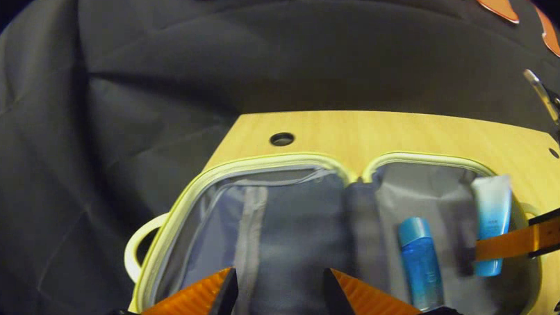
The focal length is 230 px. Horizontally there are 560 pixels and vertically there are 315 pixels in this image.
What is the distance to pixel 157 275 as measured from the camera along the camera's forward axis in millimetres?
184

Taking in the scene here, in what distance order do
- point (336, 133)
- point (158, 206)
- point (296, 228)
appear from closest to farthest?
point (296, 228) < point (336, 133) < point (158, 206)

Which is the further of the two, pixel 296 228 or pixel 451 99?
pixel 451 99

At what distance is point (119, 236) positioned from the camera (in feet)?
1.843

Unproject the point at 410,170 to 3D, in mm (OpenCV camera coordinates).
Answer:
(190, 18, 285)

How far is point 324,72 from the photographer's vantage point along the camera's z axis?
45.1cm

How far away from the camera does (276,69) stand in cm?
46.1

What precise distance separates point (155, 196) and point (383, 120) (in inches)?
30.14

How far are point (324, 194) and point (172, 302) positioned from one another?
0.252 metres

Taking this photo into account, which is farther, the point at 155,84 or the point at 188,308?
the point at 155,84

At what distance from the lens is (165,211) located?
2.343 ft

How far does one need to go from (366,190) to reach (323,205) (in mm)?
63

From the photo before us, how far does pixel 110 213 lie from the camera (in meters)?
0.549

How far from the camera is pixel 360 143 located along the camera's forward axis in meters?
0.473

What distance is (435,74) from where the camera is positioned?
0.384m

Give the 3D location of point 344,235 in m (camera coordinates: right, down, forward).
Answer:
(0.080, 0.107, 0.248)

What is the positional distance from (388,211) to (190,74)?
0.536m

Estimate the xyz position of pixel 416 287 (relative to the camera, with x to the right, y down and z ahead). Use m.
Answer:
(0.153, 0.158, 0.170)

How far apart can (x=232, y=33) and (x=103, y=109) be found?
0.462 metres

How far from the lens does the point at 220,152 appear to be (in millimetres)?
494

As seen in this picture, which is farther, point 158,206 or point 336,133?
point 158,206

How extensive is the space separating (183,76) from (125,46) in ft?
0.679

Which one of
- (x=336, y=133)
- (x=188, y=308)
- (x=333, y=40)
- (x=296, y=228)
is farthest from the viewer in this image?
(x=336, y=133)
